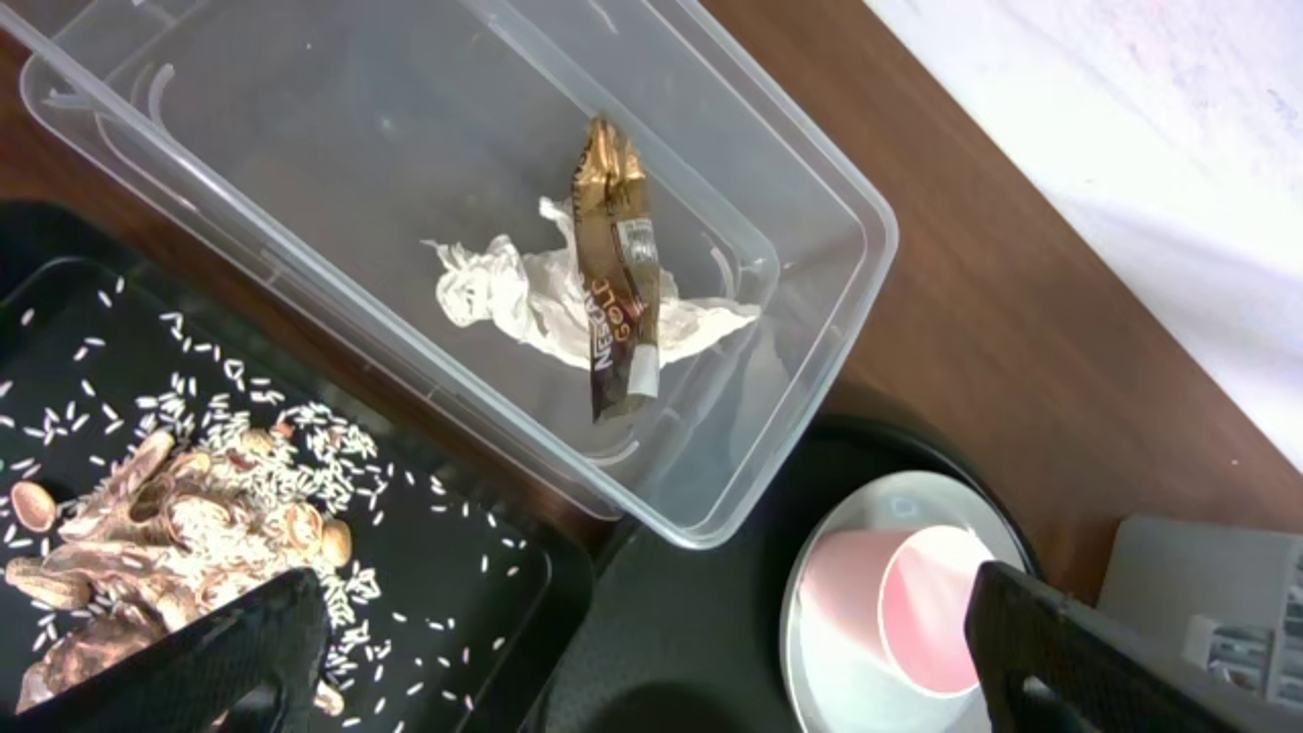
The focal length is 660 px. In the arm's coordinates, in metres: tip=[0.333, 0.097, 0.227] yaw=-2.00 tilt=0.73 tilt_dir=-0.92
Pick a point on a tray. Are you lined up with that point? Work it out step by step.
Tray: pixel (485, 579)
Where the gripper would land if lowered straight down: (455, 518)
Error right in the picture ≈ 0.016 m
Error up in the picture ≈ -0.028 m
Picture right, in the arm's axes = (cos(yaw), sin(yaw)) = (cos(-2.00), sin(-2.00)) = (-0.416, -0.909)
Picture up, in the arm's axes = (-sin(yaw), cos(yaw)) = (0.909, -0.416)
Move = error right * picture right + error up * picture up = 0.016 * (-0.416, -0.909) + (-0.028) * (0.909, -0.416) = (-0.032, -0.003) m
New position = tip + move = (0.333, 0.097) + (-0.032, -0.003) = (0.301, 0.094) m
Distance to move = sqrt((-0.032)^2 + (-0.003)^2) = 0.032 m
Lined up (within 0.02 m)? 0.032 >= 0.02, so no
